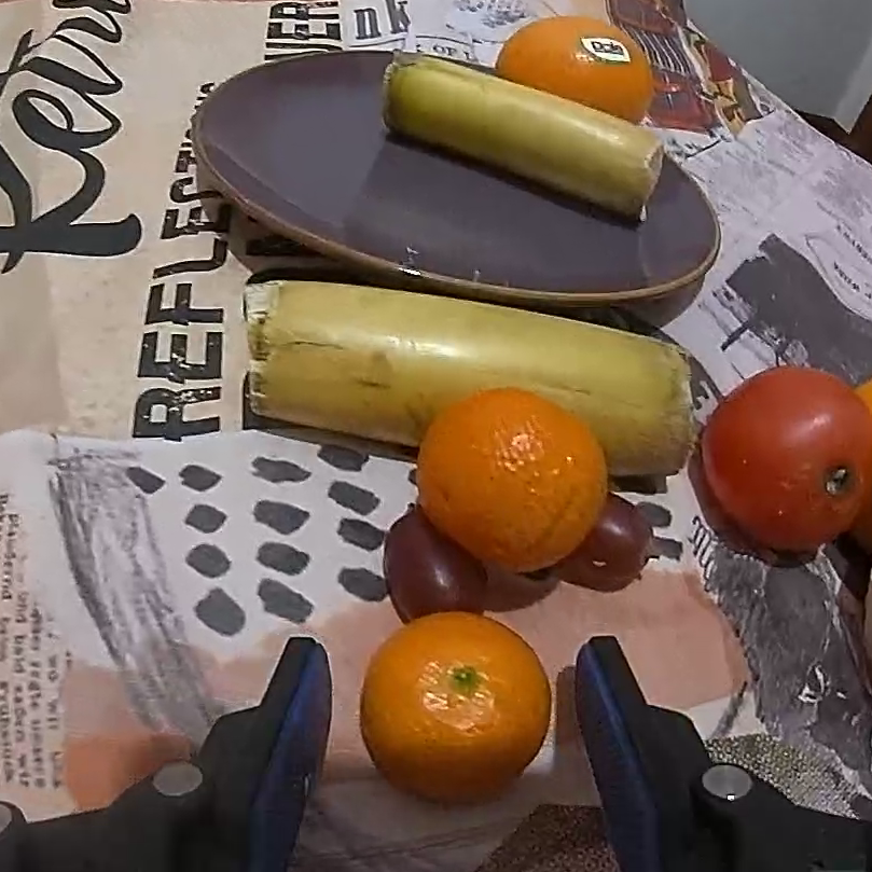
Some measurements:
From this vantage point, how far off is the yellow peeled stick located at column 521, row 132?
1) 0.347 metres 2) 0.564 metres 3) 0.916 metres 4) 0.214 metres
4)
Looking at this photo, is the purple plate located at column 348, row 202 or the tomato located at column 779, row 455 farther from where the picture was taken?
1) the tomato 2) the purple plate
2)
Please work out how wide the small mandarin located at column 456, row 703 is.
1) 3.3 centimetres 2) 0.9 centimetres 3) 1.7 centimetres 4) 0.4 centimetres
1)
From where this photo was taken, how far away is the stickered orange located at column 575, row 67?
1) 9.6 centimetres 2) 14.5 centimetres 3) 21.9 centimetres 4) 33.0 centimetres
3)
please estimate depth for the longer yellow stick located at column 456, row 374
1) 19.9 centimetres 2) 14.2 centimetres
2)
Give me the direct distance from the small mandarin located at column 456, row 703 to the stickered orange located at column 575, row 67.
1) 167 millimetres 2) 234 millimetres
2)
